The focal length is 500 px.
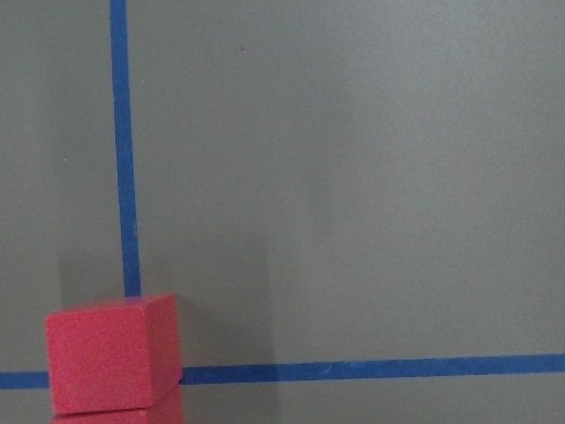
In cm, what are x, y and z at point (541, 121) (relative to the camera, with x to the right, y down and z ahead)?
(14.5, -5.1, 27.6)

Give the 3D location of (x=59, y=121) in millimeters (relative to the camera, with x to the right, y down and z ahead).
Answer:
(-135, -55, 306)

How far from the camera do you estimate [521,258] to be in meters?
0.276

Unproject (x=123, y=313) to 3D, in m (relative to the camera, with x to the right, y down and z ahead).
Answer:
(-0.078, 0.049, 0.248)

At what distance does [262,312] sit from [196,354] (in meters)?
0.046

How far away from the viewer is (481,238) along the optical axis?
278mm

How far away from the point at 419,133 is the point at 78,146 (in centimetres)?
20.2

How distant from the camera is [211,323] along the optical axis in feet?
0.963

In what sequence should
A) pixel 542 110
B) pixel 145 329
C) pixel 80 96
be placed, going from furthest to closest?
1. pixel 80 96
2. pixel 542 110
3. pixel 145 329

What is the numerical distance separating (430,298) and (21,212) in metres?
0.247

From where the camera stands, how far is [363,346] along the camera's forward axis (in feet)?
0.932

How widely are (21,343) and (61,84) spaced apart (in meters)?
0.158

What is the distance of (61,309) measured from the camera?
30.4 cm

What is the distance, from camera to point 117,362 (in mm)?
248

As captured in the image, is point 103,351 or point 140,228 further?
point 140,228

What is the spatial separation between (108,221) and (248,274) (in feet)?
0.295

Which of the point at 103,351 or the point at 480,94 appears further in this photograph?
the point at 480,94

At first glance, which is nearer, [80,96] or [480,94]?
[480,94]

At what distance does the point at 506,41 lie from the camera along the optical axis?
27.9cm

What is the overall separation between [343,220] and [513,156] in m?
0.101

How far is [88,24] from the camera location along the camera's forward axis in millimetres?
305

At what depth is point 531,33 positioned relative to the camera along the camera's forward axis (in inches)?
10.94

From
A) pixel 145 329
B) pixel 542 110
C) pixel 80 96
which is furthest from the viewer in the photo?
pixel 80 96
